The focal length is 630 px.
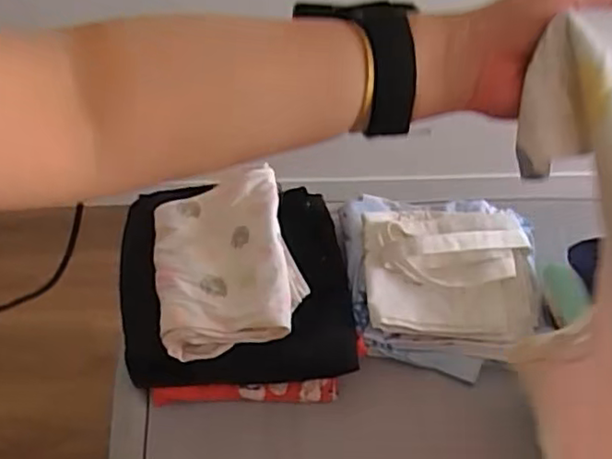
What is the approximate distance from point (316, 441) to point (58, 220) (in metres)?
1.05

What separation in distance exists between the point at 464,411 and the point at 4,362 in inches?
41.08

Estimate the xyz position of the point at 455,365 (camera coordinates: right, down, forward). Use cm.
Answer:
(17.7, 16.1, 74.6)

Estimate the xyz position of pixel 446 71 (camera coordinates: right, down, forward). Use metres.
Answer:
(0.072, -0.081, 0.337)

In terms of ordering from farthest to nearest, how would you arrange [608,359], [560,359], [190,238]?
[190,238]
[560,359]
[608,359]

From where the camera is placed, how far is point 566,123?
337mm

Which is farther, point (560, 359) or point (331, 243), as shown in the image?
point (331, 243)

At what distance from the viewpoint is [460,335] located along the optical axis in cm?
74.0

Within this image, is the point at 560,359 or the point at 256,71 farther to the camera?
the point at 560,359

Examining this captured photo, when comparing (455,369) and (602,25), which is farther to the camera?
(455,369)

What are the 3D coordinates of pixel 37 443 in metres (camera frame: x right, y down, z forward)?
(-0.547, 0.436, 1.235)

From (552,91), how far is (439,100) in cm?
5.7

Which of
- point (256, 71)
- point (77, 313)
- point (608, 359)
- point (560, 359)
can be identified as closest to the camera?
point (256, 71)

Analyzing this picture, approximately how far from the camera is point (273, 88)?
31.5 centimetres

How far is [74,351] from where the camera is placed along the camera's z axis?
4.485ft

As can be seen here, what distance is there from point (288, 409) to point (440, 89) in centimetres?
47.1

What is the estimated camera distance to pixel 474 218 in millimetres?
800

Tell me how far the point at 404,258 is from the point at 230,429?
27.7 cm

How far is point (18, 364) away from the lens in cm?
133.5

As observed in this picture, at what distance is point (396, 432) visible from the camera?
70.8cm

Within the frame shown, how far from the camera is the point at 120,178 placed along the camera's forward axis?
300mm

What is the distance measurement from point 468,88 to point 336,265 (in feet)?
1.52

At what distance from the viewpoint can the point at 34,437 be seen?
4.084 feet
